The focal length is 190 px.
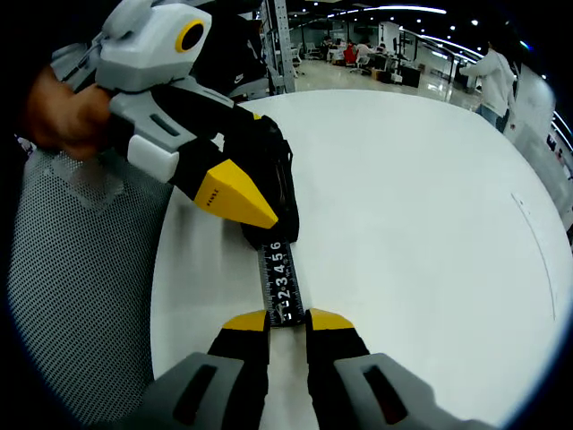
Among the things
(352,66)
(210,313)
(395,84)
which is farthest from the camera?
(352,66)

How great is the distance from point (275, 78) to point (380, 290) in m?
0.962

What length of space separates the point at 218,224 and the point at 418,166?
0.262m

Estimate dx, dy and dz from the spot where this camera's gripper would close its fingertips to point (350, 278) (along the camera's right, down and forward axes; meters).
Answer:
(0.043, -0.017, 0.012)

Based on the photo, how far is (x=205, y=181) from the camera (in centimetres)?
9.3

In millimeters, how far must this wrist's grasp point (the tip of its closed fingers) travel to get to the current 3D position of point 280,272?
28

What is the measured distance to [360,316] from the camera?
11.9cm

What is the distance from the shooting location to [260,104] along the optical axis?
1.241 feet

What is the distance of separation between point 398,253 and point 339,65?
5.508 meters

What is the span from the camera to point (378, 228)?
6.32 inches

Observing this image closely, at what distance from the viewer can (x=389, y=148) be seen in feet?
0.769

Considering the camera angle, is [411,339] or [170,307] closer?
[411,339]

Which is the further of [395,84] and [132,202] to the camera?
[395,84]

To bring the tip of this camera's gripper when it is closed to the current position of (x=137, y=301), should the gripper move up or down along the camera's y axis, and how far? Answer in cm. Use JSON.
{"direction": "down", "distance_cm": 2.3}

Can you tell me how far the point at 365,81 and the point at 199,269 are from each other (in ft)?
13.704

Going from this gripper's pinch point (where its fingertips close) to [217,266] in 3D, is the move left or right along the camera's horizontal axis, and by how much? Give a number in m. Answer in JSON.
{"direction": "left", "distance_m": 0.068}

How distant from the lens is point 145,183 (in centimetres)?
19.7

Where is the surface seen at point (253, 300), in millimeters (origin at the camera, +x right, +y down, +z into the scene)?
(-28, 61, 135)

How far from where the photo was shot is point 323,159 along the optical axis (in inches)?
8.90

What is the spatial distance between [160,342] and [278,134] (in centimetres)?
19.7

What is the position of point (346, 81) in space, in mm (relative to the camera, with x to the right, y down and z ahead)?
(1077, -2651, 2743)

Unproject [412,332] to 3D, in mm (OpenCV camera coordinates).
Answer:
(94, 85, 103)

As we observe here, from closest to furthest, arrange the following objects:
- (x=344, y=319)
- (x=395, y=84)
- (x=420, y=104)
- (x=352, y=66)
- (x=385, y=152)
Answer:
1. (x=344, y=319)
2. (x=385, y=152)
3. (x=420, y=104)
4. (x=395, y=84)
5. (x=352, y=66)

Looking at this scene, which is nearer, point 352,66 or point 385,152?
point 385,152

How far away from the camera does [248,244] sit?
6.48 inches

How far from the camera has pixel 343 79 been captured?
281.9cm

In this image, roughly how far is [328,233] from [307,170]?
0.287 feet
